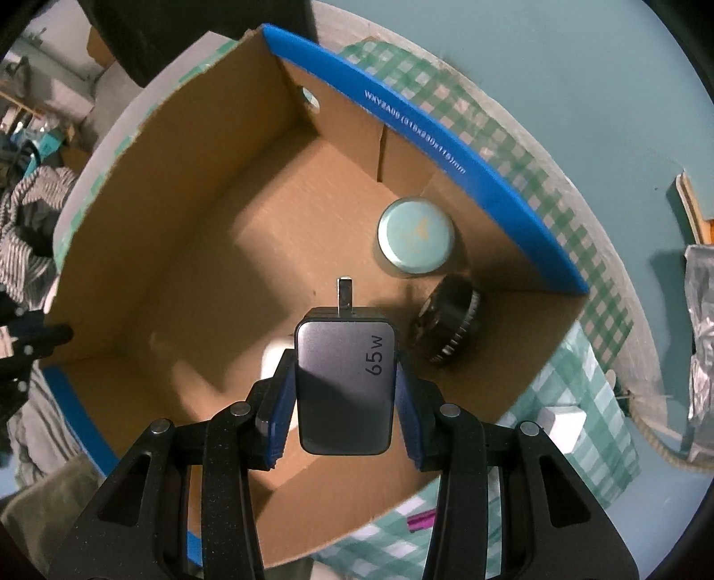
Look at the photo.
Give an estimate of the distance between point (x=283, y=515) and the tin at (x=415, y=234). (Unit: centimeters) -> 22.0 cm
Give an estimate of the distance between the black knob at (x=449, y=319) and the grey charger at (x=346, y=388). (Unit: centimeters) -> 7.3 cm
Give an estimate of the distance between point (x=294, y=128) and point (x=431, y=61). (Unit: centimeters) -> 16.7 cm
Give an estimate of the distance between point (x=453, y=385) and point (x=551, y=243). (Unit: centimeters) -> 9.4 cm
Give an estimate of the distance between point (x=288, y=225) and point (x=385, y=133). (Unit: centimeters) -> 10.8 cm
